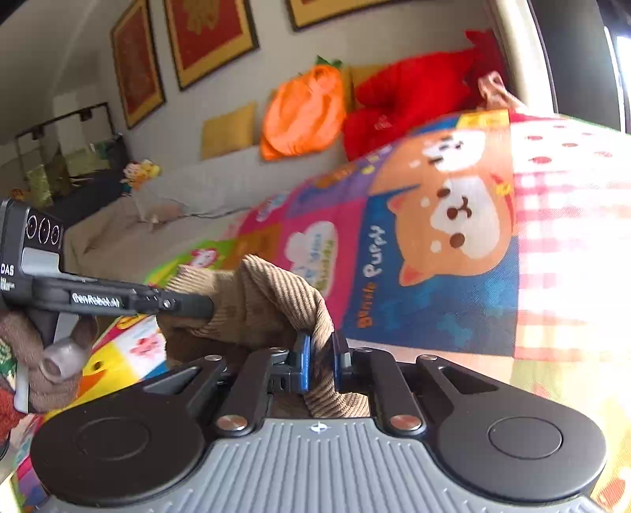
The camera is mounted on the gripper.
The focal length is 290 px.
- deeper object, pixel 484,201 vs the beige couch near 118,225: the beige couch near 118,225
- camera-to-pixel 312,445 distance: 5.0 cm
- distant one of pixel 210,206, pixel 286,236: pixel 210,206
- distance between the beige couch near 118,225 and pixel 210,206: 94.8 cm
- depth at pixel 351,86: 95.9 cm
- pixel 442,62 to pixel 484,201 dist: 59.7 cm
